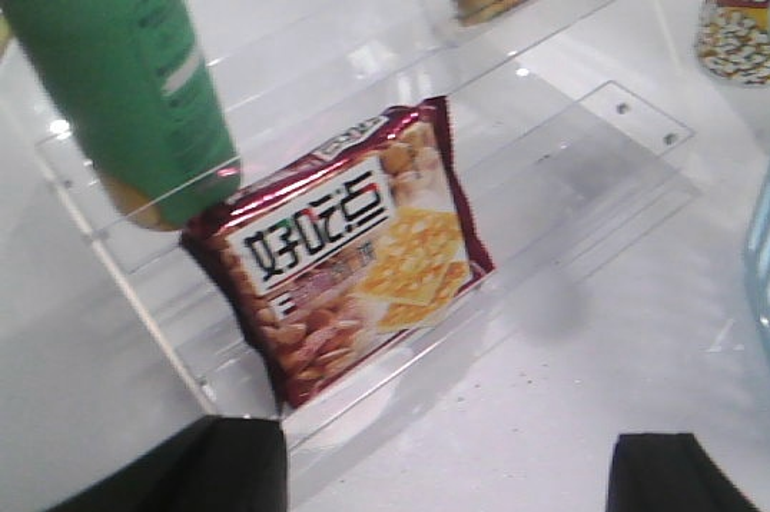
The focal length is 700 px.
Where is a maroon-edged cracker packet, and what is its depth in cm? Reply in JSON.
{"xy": [348, 250], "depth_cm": 34.9}
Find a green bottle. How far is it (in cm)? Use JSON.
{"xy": [119, 65], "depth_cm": 27.5}
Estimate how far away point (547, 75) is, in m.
0.57
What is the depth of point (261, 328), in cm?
34.3
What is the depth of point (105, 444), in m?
0.39
